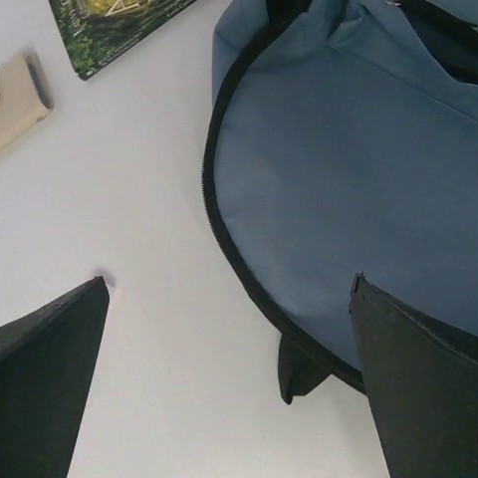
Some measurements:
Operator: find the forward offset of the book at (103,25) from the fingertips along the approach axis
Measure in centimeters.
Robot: roughly 33.1 centimeters
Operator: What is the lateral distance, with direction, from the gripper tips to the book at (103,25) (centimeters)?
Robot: left 12.0 centimeters
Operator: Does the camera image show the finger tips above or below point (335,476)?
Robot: above
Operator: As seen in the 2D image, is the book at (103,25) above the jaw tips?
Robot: yes
